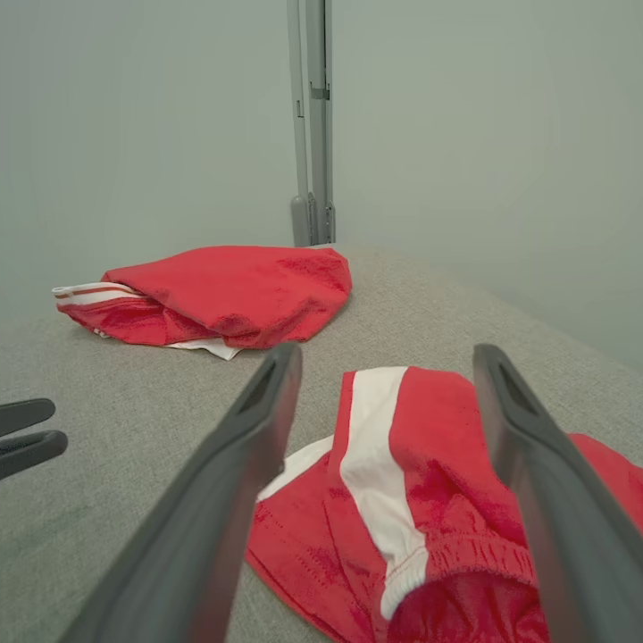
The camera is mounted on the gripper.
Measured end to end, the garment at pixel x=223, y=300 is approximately 0.237 m.
